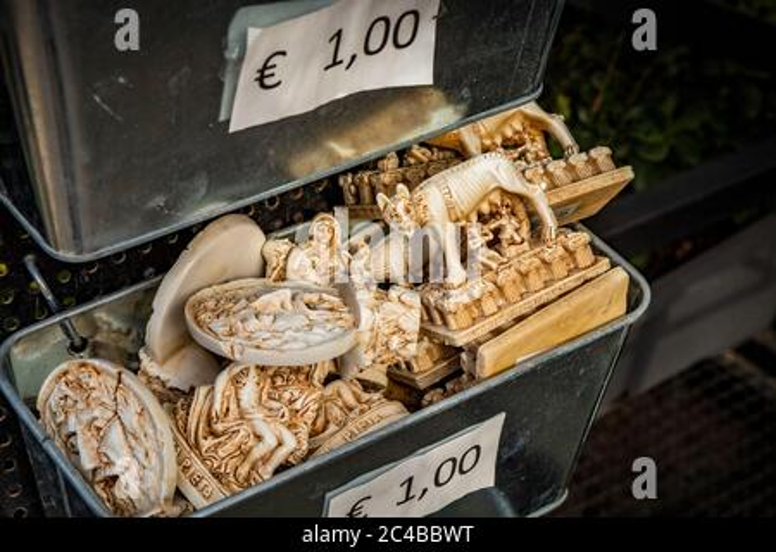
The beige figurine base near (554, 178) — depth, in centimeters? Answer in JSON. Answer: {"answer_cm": 59.3}
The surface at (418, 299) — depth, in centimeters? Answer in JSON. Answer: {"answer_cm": 55.5}
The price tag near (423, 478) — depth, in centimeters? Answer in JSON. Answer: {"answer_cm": 56.2}
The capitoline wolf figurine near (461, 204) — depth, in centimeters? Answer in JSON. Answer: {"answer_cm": 56.6}
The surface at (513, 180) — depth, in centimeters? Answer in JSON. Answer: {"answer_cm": 57.4}
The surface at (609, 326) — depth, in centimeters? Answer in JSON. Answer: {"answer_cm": 57.4}
